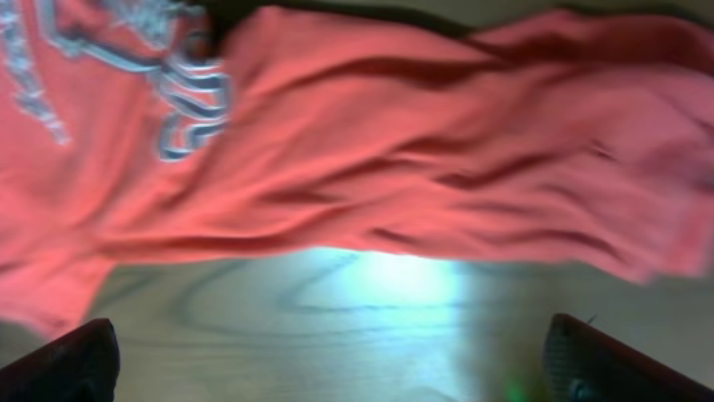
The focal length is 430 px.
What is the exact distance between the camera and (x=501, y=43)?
0.786ft

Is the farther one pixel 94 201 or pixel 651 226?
pixel 94 201

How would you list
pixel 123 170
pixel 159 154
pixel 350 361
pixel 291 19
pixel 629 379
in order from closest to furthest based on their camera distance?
1. pixel 629 379
2. pixel 291 19
3. pixel 159 154
4. pixel 123 170
5. pixel 350 361

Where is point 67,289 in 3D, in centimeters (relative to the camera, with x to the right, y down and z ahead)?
(-24.1, 7.4, 34.3)

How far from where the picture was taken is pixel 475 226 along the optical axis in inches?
11.30

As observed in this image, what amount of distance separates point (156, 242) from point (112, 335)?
0.776 feet

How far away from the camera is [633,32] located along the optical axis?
232 mm

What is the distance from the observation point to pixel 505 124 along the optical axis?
259 mm

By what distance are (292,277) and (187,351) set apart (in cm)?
13.2

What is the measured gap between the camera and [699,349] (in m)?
0.32

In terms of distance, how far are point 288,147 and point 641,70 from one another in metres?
0.20

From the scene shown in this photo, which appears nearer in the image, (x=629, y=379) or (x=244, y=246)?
(x=629, y=379)

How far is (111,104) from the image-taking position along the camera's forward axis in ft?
0.83

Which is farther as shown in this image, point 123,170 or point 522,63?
point 123,170

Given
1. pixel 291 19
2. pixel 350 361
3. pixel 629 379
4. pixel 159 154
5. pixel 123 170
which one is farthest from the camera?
pixel 350 361

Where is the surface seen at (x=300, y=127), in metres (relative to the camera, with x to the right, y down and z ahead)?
(-0.034, -0.044, 0.257)

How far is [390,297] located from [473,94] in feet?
0.51

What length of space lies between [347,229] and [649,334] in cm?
22.3

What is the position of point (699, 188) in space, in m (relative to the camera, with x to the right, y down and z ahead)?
(0.200, -0.007, 0.265)

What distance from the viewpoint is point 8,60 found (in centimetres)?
24.9

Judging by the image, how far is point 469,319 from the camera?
32.5 centimetres

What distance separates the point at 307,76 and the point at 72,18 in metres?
0.14

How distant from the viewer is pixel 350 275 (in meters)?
0.32
